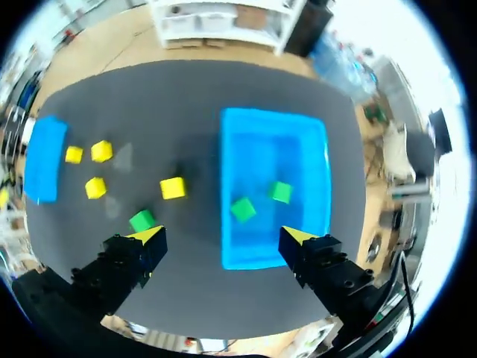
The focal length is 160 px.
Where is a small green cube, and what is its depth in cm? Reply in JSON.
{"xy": [242, 208], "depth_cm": 23.7}
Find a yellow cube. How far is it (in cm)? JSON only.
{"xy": [173, 188], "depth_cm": 23.4}
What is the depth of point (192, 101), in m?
0.284
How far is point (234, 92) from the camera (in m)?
0.293
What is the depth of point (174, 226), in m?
0.256
